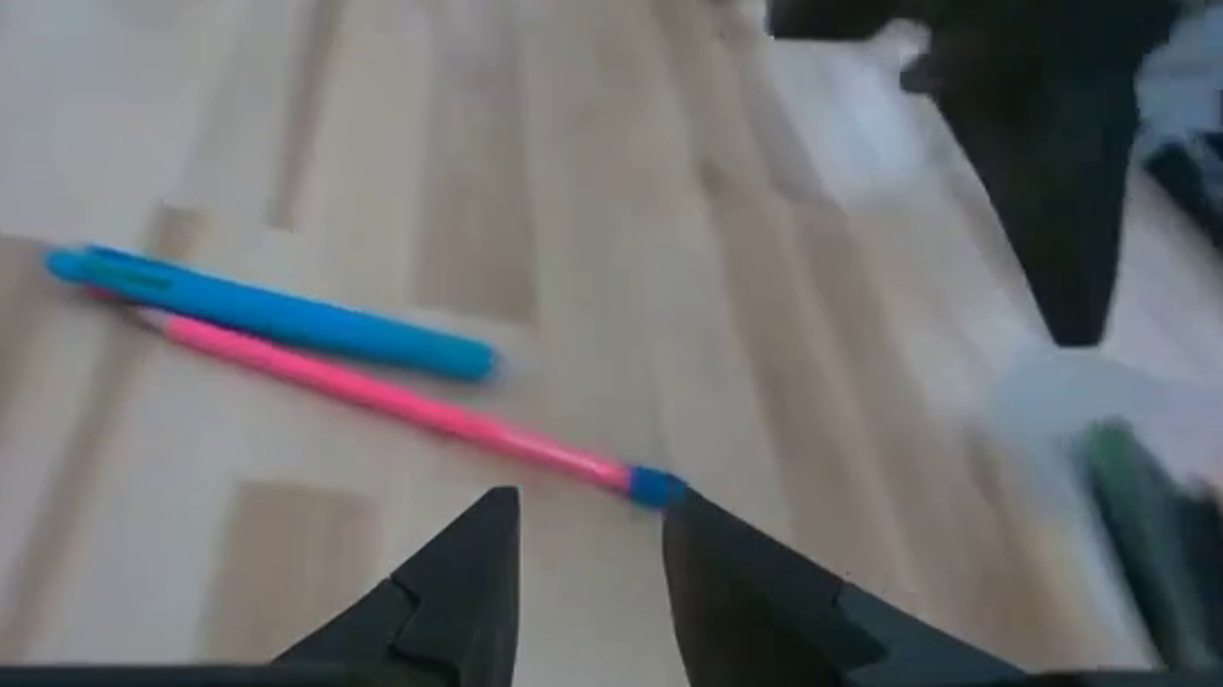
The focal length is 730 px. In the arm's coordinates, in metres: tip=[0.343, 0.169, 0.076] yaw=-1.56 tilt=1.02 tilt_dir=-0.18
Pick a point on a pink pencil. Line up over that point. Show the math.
Pink pencil: pixel (649, 486)
Going straight down, the gripper lands at: (452, 681)
Error right in the picture: about 0.058 m
Error up in the picture: about 0.061 m
Picture right, in the arm's axes = (cos(yaw), sin(yaw)) = (cos(-1.56), sin(-1.56)) = (0.011, -1.000)
Picture up, in the arm's axes = (-sin(yaw), cos(yaw)) = (1.000, 0.011)
Move = error right * picture right + error up * picture up = 0.058 * (0.011, -1.000) + 0.061 * (1.000, 0.011) = (0.062, -0.057) m
New position = tip + move = (0.343, 0.169) + (0.062, -0.057) = (0.405, 0.112) m
Distance to move = sqrt(0.062^2 + (-0.057)^2) = 0.084 m
Lined up before the move (within 0.02 m)? 0.084 >= 0.02, so no
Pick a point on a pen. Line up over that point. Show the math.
Pen: pixel (281, 317)
Going straight down, the gripper lands at: (452, 681)
Error right in the picture: about -0.062 m
Error up in the picture: about 0.099 m
Picture right, in the arm's axes = (cos(yaw), sin(yaw)) = (cos(-1.56), sin(-1.56)) = (0.011, -1.000)
Picture up, in the arm's axes = (-sin(yaw), cos(yaw)) = (1.000, 0.011)
Move = error right * picture right + error up * picture up = -0.062 * (0.011, -1.000) + 0.099 * (1.000, 0.011) = (0.098, 0.063) m
New position = tip + move = (0.343, 0.169) + (0.098, 0.063) = (0.441, 0.232) m
Distance to move = sqrt(0.098^2 + 0.063^2) = 0.117 m
Lined up before the move (within 0.02 m)? 0.117 >= 0.02, so no
